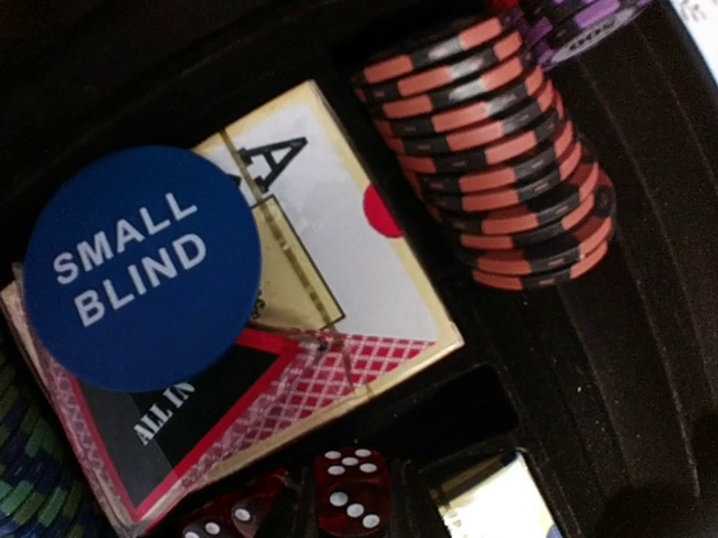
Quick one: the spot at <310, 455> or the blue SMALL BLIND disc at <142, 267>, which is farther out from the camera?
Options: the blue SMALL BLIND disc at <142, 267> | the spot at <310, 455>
the spot at <310, 455>
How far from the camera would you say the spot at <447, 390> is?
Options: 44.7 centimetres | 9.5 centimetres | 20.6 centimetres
9.5 centimetres
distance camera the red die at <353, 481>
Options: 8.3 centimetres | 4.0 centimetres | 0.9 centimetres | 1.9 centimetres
8.3 centimetres
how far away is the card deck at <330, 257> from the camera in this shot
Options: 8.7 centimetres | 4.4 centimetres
8.7 centimetres
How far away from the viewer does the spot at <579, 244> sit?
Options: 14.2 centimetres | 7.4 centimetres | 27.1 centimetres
7.4 centimetres
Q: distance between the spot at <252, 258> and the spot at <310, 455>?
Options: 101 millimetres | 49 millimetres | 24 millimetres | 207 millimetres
49 millimetres
